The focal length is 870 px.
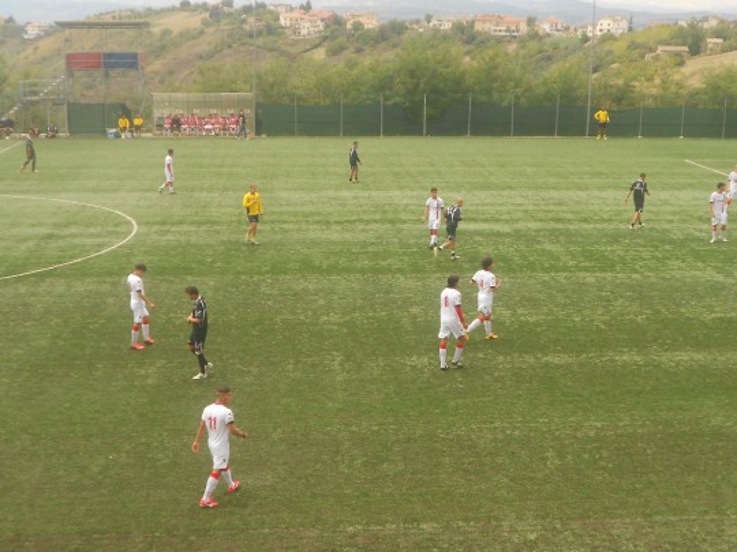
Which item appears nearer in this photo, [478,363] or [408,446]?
[408,446]

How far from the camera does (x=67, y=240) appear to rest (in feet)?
91.7

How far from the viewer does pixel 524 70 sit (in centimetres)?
7623

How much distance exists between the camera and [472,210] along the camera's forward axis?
108ft

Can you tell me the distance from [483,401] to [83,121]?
5367 cm

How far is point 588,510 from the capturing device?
1213cm

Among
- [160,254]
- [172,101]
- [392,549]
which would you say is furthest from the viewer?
[172,101]

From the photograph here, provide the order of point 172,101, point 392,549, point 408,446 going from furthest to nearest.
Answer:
1. point 172,101
2. point 408,446
3. point 392,549

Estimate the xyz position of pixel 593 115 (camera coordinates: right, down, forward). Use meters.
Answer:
(16.61, -11.92, 64.80)

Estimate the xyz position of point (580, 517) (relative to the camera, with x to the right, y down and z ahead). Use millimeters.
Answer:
(2901, 3303, 11970)

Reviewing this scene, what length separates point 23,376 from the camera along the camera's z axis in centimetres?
1684

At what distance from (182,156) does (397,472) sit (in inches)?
1511

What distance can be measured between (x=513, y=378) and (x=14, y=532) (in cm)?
927

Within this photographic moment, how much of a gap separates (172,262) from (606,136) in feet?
147

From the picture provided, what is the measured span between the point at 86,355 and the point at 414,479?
834 cm

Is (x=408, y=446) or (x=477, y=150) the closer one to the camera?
(x=408, y=446)

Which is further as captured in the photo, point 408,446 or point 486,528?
point 408,446

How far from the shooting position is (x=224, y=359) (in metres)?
17.9

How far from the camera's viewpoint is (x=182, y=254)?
26.4 meters

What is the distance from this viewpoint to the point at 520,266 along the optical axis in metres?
25.1

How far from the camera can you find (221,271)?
24.4 meters

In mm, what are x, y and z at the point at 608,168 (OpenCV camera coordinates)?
(12114, -5454, 44288)

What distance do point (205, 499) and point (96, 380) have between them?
5.44 m
